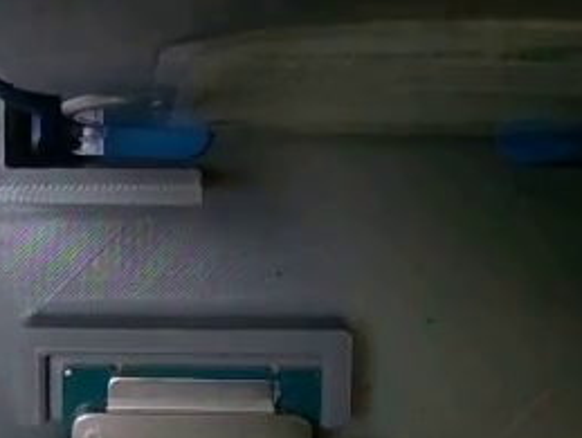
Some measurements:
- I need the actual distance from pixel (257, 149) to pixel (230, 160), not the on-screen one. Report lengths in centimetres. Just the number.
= 0.5
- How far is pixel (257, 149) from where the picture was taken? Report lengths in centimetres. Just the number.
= 16.0
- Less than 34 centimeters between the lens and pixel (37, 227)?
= Yes.
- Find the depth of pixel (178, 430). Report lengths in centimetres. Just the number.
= 14.4
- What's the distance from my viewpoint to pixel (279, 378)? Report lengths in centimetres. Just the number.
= 15.3
